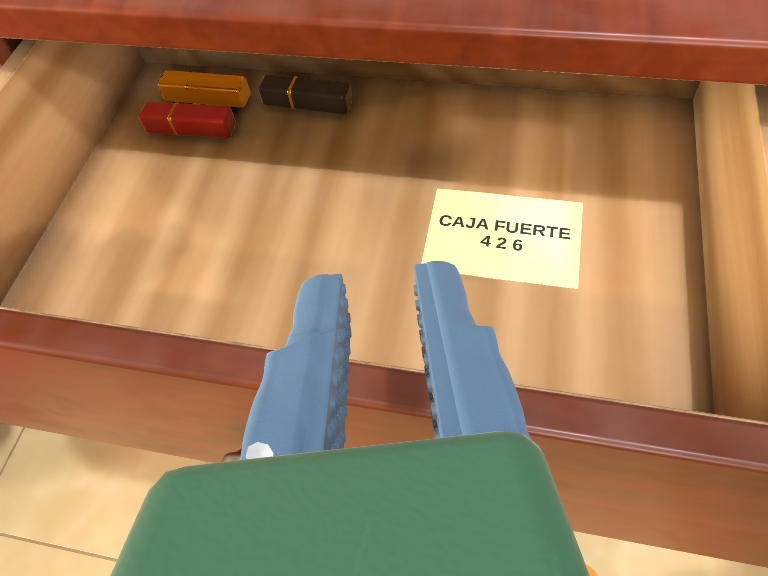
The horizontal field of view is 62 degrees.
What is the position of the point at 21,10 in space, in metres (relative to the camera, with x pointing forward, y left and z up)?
(0.360, 0.206, 0.157)

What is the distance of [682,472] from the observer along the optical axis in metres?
0.23

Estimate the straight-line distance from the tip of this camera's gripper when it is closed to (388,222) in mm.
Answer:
273

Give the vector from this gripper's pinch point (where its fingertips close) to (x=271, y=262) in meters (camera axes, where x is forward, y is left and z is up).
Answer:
(0.260, 0.075, 0.020)

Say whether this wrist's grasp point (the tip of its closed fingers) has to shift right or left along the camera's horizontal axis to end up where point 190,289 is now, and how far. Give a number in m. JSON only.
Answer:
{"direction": "left", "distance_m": 0.128}

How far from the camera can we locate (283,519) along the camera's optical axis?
4.4cm

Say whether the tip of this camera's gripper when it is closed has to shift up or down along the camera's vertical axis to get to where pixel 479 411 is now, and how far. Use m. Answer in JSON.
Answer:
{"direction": "down", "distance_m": 0.018}

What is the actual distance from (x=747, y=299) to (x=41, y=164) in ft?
1.49

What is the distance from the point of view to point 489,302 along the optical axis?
0.40m

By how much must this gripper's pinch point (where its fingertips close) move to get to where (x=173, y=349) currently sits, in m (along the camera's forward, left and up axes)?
(0.091, 0.085, -0.023)

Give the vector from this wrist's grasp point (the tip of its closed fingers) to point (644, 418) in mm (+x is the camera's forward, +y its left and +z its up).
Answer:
(59, -94, -44)

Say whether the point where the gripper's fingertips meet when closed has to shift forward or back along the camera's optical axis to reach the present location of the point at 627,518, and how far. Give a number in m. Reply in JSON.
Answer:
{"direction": "forward", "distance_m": 0.125}

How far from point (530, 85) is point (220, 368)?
0.35m

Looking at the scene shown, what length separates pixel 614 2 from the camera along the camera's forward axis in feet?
1.02

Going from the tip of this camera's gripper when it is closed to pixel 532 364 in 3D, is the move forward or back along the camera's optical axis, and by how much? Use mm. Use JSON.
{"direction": "forward", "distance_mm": 203}

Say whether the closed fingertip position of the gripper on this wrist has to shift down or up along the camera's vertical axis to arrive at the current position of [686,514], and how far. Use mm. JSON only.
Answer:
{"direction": "down", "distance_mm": 94}

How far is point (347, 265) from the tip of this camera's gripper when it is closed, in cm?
25.5

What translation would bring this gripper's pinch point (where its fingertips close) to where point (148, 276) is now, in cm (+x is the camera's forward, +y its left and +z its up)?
(26.3, 15.9, 1.0)

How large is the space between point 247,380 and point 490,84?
348 millimetres

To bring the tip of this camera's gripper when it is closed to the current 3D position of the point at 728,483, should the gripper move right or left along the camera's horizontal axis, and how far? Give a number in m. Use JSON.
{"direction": "right", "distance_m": 0.126}
